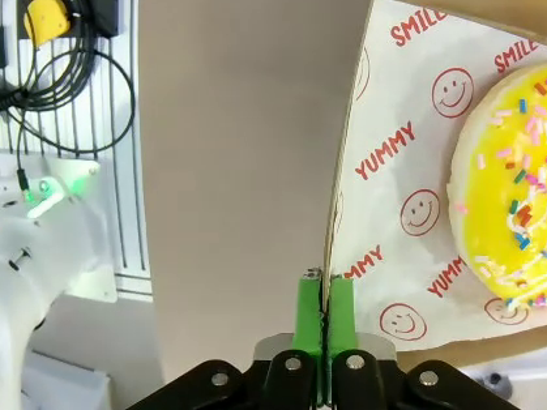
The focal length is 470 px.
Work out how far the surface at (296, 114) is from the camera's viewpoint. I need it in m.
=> 0.431 meters
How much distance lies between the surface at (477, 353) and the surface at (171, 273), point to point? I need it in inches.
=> 15.8 inches
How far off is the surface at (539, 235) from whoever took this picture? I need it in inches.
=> 5.5 inches
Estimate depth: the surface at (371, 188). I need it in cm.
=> 14.4 centimeters
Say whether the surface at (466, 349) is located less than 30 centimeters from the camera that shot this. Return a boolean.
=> true
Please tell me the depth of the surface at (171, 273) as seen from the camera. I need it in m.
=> 0.524 meters
